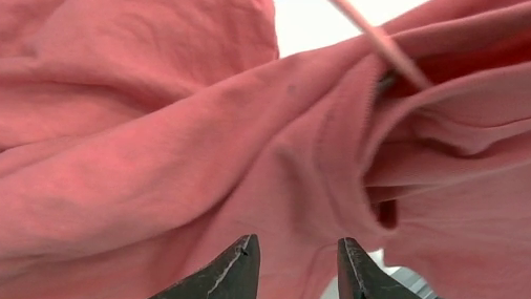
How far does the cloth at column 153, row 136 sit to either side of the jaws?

From here, 2.8 inches to the left.

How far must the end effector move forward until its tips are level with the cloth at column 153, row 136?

2.5 inches.

